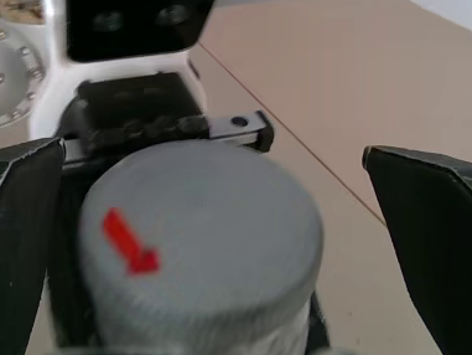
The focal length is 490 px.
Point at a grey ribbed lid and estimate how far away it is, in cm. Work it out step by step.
Position in the image: (203, 238)
Endpoints: (79, 245), (321, 245)
Apparent size = 321 - 79 = 242 px
Actual size: about 4.6 cm
Depth = focal length * actual size / apparent size = 490 * 4.6 / 242 = 9.3 cm
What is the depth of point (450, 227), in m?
0.074
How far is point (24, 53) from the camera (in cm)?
21.3
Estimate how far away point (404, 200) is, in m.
0.087
